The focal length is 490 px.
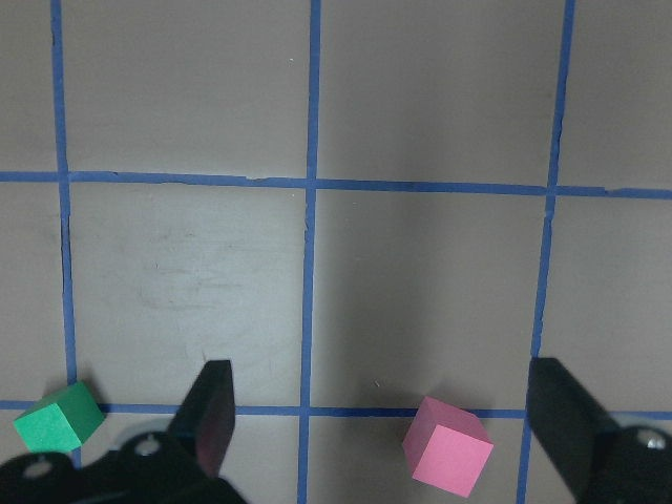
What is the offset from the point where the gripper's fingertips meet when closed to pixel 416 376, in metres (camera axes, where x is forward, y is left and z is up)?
(0.351, -0.063, -0.093)

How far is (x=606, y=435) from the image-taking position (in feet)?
0.35

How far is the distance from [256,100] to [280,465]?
375 millimetres

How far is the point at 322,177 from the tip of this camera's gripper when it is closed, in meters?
0.34

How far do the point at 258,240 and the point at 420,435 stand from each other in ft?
0.81

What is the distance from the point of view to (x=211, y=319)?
19.47 inches

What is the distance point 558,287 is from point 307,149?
0.948 ft

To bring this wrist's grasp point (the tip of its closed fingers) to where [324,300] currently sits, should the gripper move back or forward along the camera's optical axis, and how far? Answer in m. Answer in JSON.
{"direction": "forward", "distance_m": 0.336}

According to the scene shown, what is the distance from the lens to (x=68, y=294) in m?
0.49

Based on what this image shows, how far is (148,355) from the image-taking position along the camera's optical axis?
0.50 meters

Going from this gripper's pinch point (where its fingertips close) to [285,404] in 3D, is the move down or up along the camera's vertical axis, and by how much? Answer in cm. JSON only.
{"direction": "down", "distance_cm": 12.2}

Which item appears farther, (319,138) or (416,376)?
(416,376)

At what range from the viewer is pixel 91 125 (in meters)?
0.46

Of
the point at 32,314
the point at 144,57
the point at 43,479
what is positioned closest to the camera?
the point at 43,479

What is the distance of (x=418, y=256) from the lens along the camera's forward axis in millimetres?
492

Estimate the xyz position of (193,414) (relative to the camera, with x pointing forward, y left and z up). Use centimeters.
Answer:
(11.3, 3.5, -3.8)

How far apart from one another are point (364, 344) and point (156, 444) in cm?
41.3

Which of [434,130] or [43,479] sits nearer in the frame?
[43,479]

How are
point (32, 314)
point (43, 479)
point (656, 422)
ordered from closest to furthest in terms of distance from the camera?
point (43, 479) → point (32, 314) → point (656, 422)

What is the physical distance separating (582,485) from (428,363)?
42.4 cm

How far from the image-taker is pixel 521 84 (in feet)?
1.54

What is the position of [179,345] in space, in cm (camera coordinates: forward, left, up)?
(49.7, 16.8, -9.7)

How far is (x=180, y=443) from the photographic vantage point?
0.351ft

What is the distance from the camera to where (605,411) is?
11.3 centimetres

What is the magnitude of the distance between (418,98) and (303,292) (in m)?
0.22

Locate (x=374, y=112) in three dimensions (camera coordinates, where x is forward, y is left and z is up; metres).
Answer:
(0.469, -0.028, 0.131)
